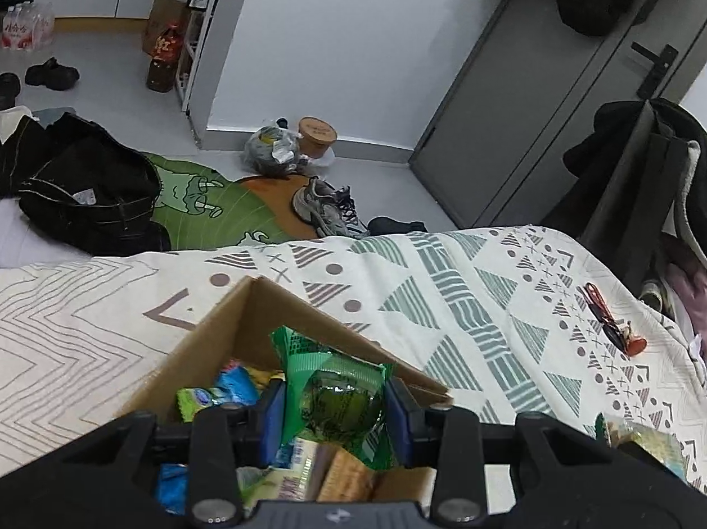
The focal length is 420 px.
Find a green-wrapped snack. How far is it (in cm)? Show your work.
Position in the image: (333, 391)
Opposite edges: (320, 441), (345, 354)
Size in the image = √((345 − 320)² + (441 − 354)²) = 91 px
Actual size ≈ 3.3 cm
Depth = focal length × actual size / size in the image = 420 × 3.3 / 91 = 15.2 cm
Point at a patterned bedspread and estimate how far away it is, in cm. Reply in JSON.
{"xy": [8, 364], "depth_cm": 23.3}
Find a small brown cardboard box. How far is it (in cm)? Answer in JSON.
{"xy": [246, 323], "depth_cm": 29.2}
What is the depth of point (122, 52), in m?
1.56
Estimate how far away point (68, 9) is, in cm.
149.6
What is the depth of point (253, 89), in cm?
122.0
